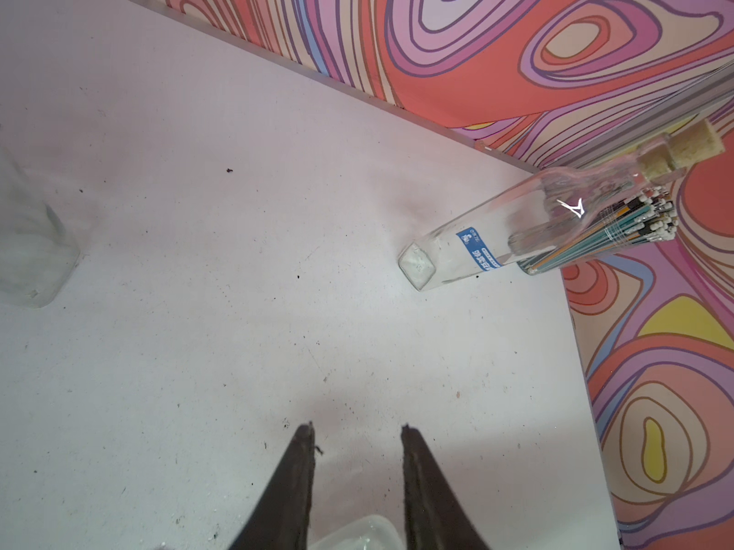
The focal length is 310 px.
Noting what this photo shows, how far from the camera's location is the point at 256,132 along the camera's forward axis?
33.8 centimetres

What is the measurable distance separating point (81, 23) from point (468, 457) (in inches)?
23.14

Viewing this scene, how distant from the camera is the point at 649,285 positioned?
56.1cm

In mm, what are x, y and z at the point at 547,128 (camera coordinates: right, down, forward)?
(336, -257, 587)

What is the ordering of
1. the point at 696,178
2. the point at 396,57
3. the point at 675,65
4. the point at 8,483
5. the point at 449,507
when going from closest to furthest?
the point at 449,507, the point at 8,483, the point at 396,57, the point at 675,65, the point at 696,178

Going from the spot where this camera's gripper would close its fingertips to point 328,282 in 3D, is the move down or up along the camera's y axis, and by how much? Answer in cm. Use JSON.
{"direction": "up", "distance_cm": 4.2}

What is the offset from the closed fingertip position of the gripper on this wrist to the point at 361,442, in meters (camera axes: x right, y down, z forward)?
(-0.002, 0.110, 0.220)

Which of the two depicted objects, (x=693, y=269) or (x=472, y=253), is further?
(x=693, y=269)

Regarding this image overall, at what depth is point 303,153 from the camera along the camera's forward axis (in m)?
0.366

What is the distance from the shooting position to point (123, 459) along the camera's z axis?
21.7 cm

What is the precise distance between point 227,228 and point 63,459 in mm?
199

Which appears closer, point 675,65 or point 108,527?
point 108,527

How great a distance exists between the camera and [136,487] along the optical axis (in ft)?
0.713

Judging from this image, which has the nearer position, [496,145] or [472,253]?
[472,253]

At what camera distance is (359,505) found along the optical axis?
29.7 centimetres

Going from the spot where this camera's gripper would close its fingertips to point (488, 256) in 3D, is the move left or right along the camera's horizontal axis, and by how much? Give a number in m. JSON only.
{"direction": "right", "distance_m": 0.122}

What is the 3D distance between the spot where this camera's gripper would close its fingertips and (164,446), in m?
0.217

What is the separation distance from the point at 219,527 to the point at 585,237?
532 mm

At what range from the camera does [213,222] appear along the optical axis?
0.954ft

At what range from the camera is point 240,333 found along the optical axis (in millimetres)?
280

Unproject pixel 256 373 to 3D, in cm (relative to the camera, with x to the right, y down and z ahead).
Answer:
(-10.2, 8.4, 27.9)

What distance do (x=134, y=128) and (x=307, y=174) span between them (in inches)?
6.66

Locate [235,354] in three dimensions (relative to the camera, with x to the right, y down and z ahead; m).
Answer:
(-0.119, 0.067, 0.273)

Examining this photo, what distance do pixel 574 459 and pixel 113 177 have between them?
68.0cm

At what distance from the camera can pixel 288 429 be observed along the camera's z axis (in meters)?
0.283

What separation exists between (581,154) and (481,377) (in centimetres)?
51.7

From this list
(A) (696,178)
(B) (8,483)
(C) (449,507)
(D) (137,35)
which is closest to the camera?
(C) (449,507)
